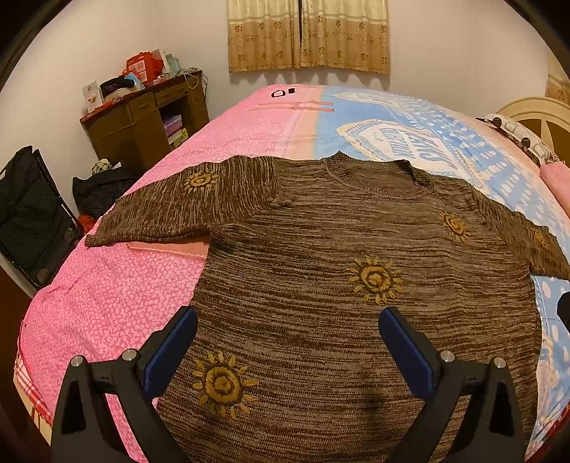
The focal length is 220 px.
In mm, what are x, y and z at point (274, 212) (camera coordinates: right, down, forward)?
(-14, -37, 247)

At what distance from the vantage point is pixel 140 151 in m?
1.180

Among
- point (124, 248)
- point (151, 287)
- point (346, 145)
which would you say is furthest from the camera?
point (346, 145)

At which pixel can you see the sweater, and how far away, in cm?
(349, 321), 16.4 cm

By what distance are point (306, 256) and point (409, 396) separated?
0.155 m

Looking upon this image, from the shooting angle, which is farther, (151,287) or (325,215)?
(325,215)

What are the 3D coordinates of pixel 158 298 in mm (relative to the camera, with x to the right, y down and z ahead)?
(-123, 51, 181)

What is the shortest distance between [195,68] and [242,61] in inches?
19.67

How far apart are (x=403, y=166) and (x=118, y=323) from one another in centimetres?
44.7

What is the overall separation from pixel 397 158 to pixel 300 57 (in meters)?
1.823

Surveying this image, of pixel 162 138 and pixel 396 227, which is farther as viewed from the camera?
pixel 162 138

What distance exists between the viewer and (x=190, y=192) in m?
0.280

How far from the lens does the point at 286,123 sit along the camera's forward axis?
0.465m

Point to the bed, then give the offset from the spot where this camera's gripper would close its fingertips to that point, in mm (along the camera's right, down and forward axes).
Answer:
(107, 306), offset (-188, 30, 37)

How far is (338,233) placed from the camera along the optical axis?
22.6 cm

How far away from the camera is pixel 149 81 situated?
1.237 m

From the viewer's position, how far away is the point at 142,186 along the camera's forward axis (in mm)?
343

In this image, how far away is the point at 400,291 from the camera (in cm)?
17.5

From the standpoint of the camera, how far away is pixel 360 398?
0.124m
